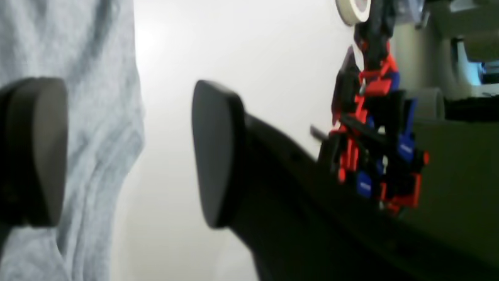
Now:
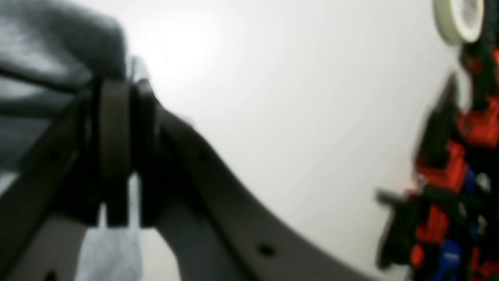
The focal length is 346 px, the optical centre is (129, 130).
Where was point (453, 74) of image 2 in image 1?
[351, 48]
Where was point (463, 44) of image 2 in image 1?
[357, 24]
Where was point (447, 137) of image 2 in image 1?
[353, 89]
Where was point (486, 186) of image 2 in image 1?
[384, 133]
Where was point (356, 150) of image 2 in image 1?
[293, 90]
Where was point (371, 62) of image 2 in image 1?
[298, 24]
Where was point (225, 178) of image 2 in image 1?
on the gripper
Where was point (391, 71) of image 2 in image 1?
[312, 35]
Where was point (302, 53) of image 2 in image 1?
[253, 3]
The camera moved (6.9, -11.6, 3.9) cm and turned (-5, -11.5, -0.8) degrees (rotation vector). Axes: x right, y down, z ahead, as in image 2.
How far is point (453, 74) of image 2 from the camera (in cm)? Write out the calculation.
In image 1: (351, 48)
Lens distortion: too large to triangulate
Depth ~ 50.5 cm
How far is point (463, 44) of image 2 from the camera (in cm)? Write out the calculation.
In image 1: (357, 24)
Lens distortion: too large to triangulate
Depth ~ 50.0 cm
